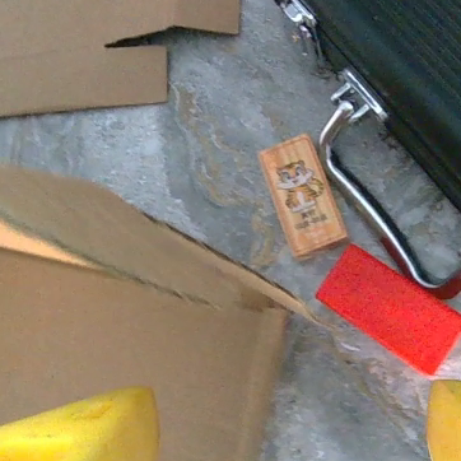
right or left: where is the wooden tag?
right

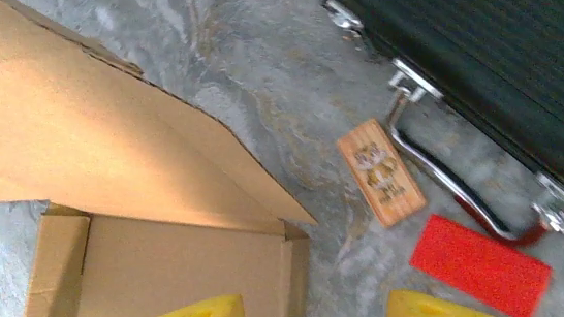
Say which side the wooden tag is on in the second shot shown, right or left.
right

